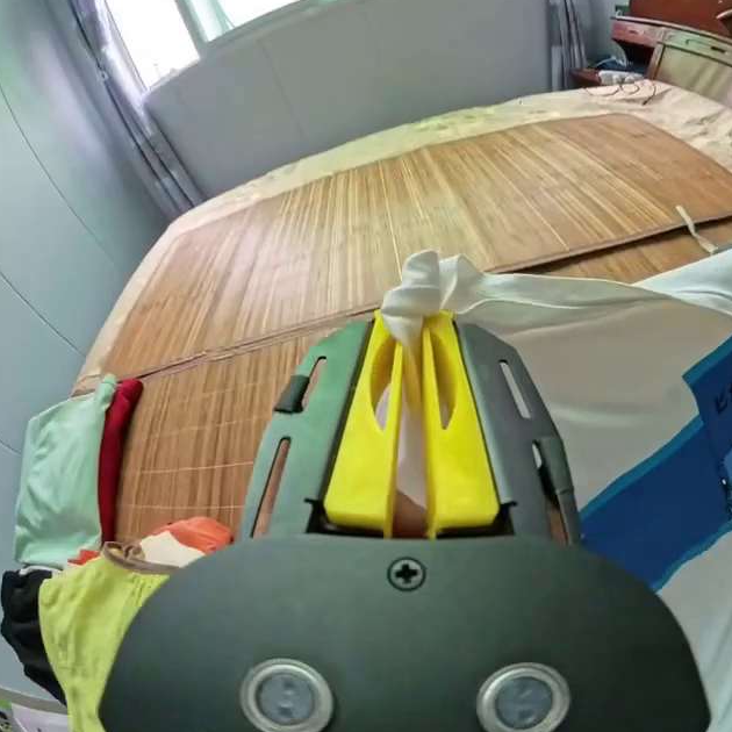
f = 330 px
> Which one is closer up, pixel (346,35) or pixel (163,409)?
pixel (163,409)
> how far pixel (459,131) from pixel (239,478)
120 cm
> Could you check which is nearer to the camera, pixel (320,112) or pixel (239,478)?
pixel (239,478)
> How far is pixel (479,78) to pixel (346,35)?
87 cm
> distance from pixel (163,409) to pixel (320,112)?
192 cm
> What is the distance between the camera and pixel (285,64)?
136 cm
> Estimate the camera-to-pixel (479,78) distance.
142 cm
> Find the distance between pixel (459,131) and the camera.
92 cm
